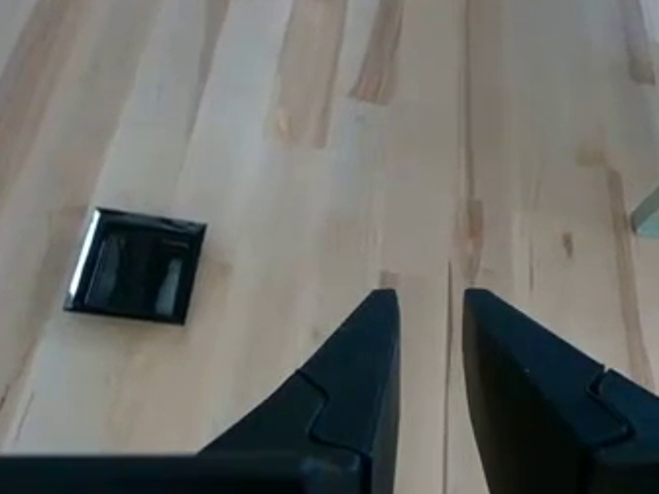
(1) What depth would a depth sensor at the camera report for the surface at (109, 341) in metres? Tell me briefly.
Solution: Maybe 0.354 m.
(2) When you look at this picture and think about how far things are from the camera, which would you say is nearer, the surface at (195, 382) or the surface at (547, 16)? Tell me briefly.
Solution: The surface at (195, 382), I think.
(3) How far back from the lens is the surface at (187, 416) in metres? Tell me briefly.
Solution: Close to 0.343 m.
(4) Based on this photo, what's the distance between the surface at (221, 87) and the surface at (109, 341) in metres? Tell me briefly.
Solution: ~0.185 m
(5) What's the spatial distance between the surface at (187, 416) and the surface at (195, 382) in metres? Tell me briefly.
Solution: approx 0.017 m
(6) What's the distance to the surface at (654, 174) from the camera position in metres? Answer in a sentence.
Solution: The depth is 0.461 m.
